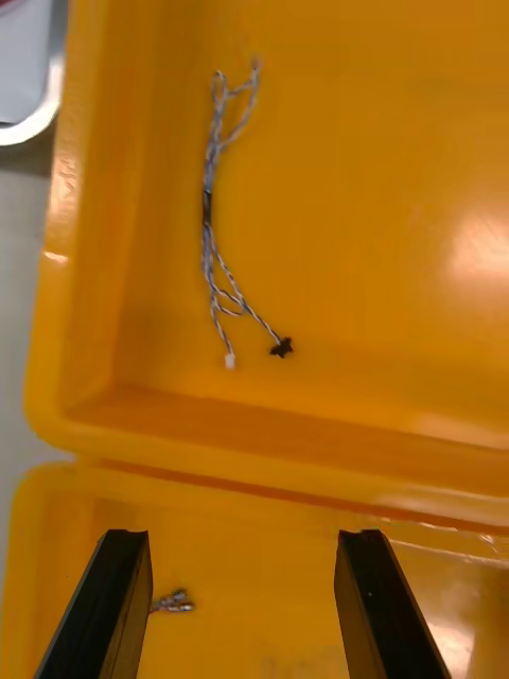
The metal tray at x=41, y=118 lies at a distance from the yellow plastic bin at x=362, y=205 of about 18.4 cm.
